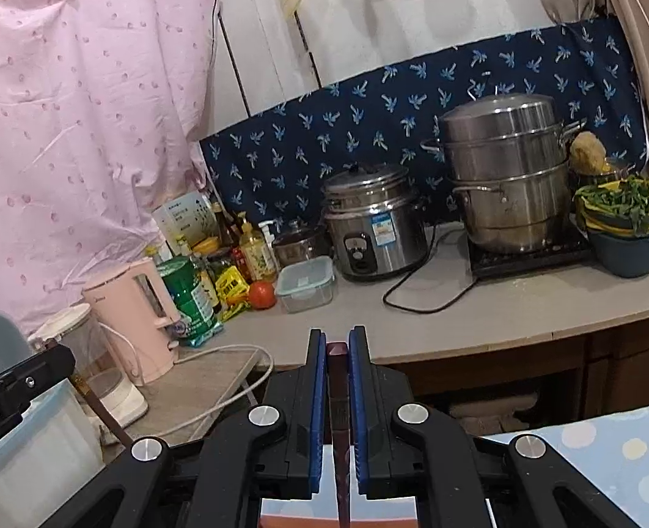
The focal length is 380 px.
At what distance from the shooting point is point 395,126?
1057mm

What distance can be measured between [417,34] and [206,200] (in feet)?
3.054

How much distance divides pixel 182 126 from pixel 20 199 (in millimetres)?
626

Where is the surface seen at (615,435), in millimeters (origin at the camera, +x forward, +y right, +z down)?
(344, 370, 227)

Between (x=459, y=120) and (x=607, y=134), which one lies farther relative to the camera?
(x=607, y=134)

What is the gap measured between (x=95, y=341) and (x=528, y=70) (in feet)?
4.202

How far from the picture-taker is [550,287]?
670 mm

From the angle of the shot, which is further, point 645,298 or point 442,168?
point 442,168

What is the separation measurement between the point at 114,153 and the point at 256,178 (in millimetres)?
506

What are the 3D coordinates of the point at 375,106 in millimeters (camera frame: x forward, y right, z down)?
(1048, 149, -466)

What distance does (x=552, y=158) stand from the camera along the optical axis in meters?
0.655

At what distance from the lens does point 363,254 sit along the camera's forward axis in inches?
36.41

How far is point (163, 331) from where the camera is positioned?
800mm

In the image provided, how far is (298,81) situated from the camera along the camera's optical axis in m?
1.188

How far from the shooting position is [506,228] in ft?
2.405

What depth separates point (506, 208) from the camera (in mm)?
710

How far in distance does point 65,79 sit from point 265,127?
66.6cm

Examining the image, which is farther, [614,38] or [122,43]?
[122,43]

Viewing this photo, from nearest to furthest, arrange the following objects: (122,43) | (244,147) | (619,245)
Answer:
(619,245), (122,43), (244,147)

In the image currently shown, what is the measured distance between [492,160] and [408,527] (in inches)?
26.11

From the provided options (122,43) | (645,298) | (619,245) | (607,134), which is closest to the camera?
(645,298)

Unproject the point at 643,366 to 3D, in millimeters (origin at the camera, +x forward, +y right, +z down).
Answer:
(629, 741, 251)

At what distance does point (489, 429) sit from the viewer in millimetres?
1021
